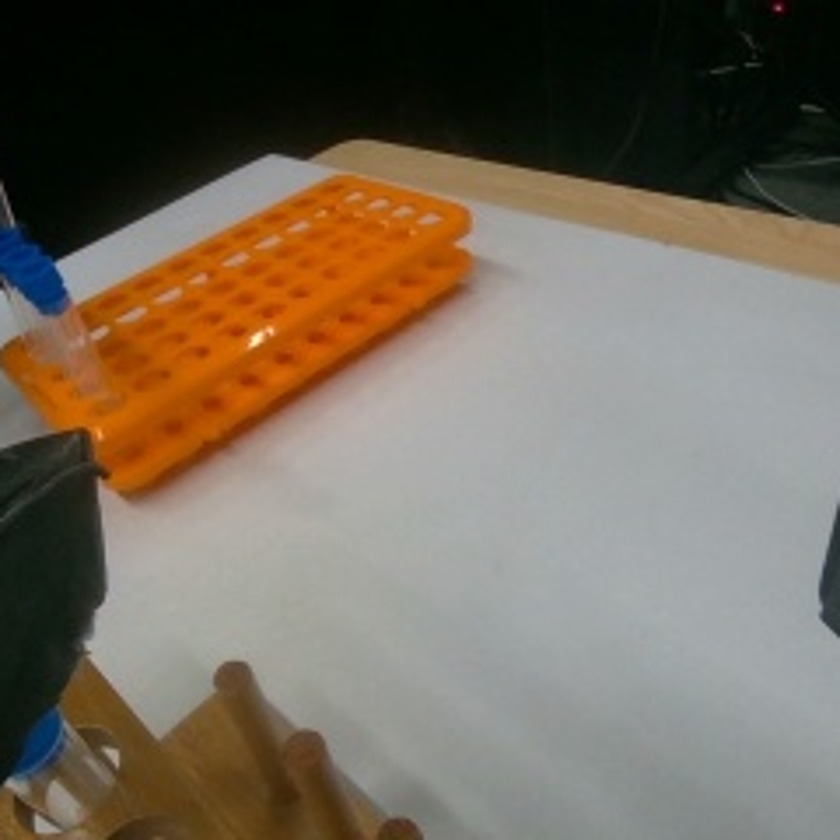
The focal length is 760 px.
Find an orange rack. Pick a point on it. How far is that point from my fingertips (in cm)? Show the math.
Where the fingertips would meet: at (443, 463), depth ≈ 11.2 cm
Orange rack: at (222, 327), depth ≈ 37.5 cm
Forward = object depth - fingertip depth = 37.5 - 11.2 = 26.3 cm
Right of the fingertips ≈ -8.8 cm
Down from the fingertips ≈ -5.2 cm
Total distance = sqrt(forward^2 + right^2 + down^2) = sqrt(26.3^2 + (-8.8)^2 + (-5.2)^2) = 28.2 cm
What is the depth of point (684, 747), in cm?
22.4
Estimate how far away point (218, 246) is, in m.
0.451
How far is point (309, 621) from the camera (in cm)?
28.5
